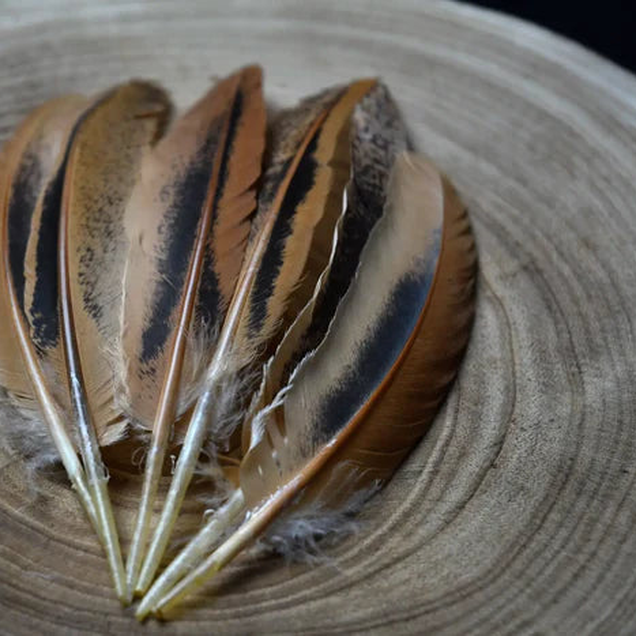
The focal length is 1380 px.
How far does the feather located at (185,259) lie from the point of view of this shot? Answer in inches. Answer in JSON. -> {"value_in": 12.5}
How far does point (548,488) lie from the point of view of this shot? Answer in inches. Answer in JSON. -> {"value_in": 11.4}
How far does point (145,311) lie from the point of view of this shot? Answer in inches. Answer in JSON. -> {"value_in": 12.2}
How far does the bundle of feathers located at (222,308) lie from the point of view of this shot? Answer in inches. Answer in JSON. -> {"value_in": 12.2}
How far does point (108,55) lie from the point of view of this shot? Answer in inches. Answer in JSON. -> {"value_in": 15.1}
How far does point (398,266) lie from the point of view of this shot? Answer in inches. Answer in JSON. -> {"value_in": 12.5}
